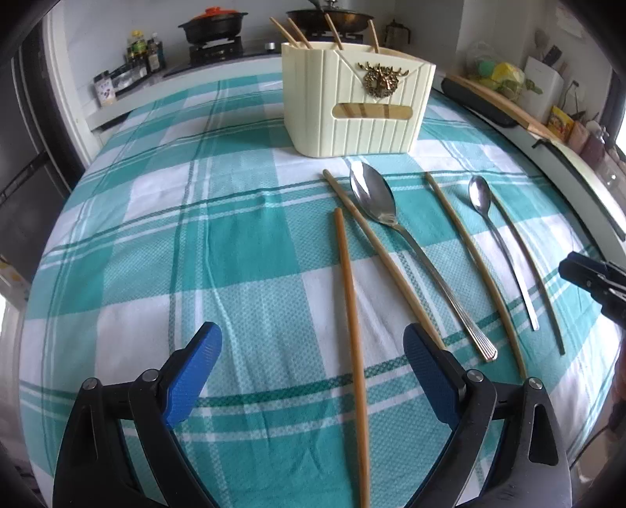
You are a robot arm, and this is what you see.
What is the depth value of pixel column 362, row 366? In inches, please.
5.3 inches
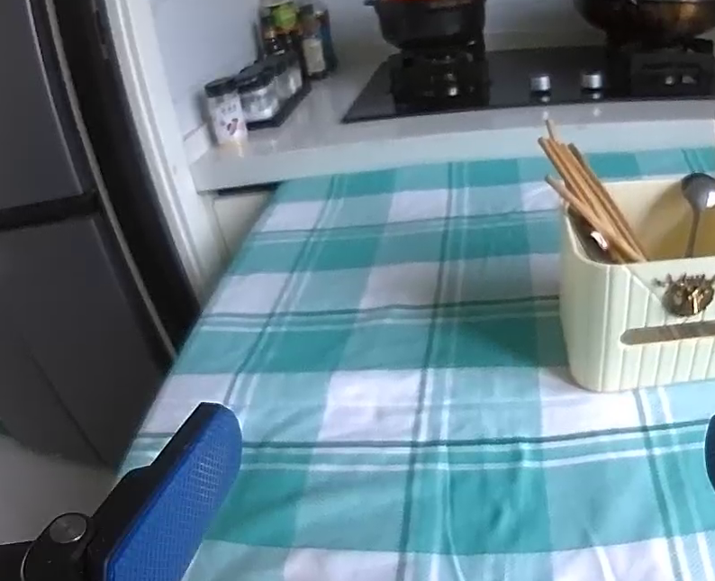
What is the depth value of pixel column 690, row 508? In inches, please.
12.1 inches
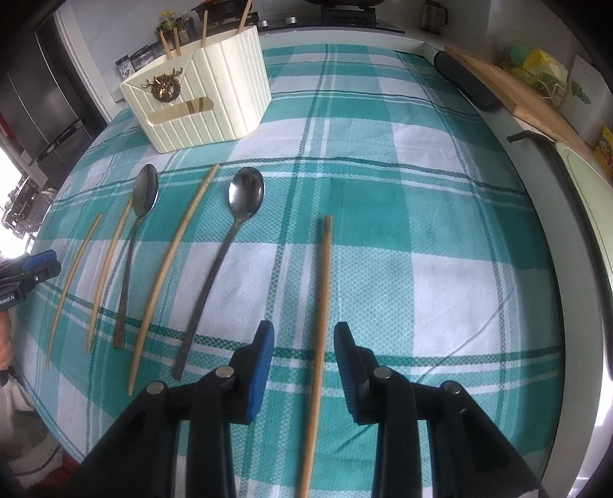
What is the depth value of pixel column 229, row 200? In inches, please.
7.5 inches
